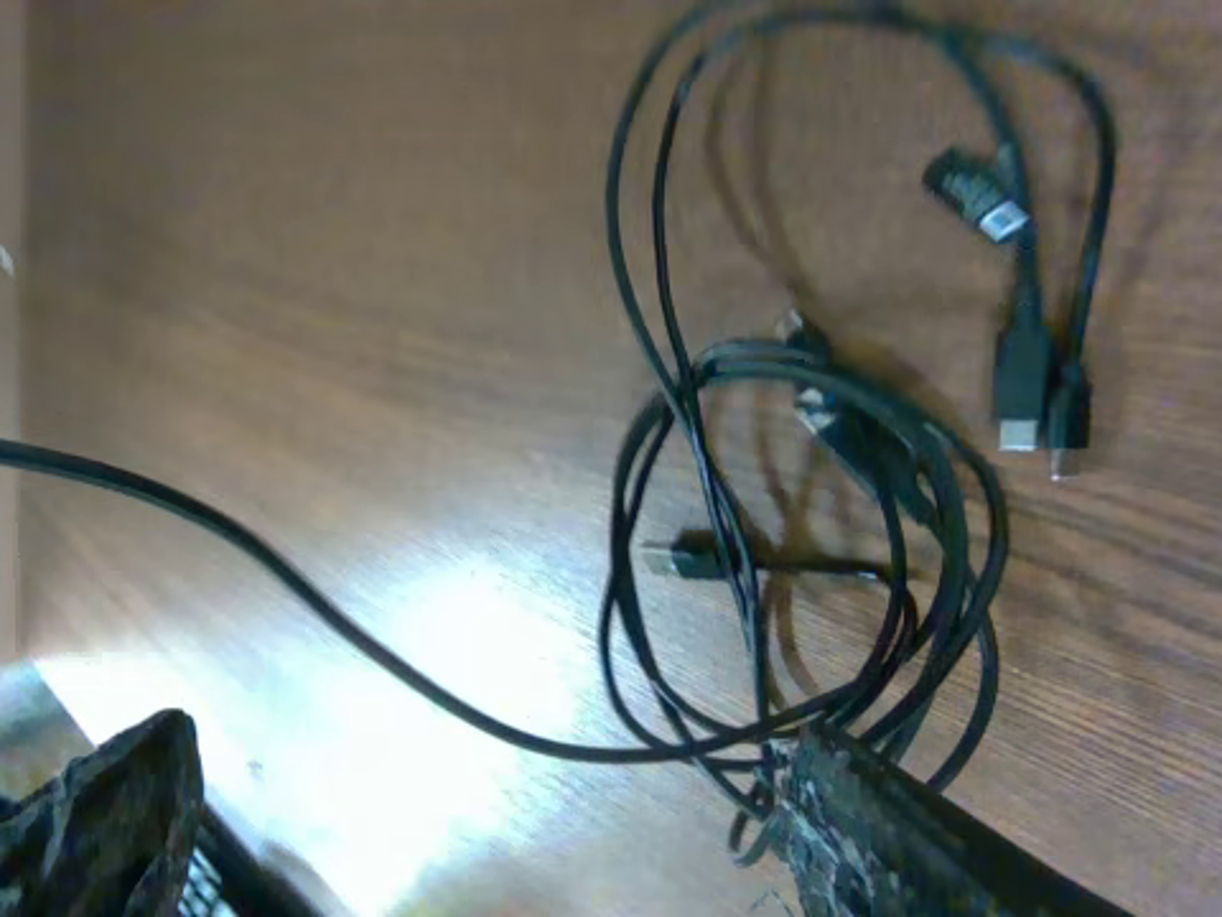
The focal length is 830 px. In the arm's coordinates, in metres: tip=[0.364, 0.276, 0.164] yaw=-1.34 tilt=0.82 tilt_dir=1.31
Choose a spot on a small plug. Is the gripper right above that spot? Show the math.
Small plug: at (1073, 393)
Going straight down, the gripper lands at: (946, 557)
Error right in the picture: about 0.027 m
Error up in the picture: about 0.043 m
Picture right, in the arm's axes = (cos(yaw), sin(yaw)) = (cos(-1.34), sin(-1.34)) = (0.229, -0.973)
Picture up, in the arm's axes = (-sin(yaw), cos(yaw)) = (0.973, 0.229)
Move = error right * picture right + error up * picture up = 0.027 * (0.229, -0.973) + 0.043 * (0.973, 0.229) = (0.048, -0.016) m
New position = tip + move = (0.364, 0.276) + (0.048, -0.016) = (0.412, 0.260) m
Distance to move = sqrt(0.048^2 + (-0.016)^2) = 0.051 m
Lined up (within 0.02 m)? 0.051 >= 0.02, so no
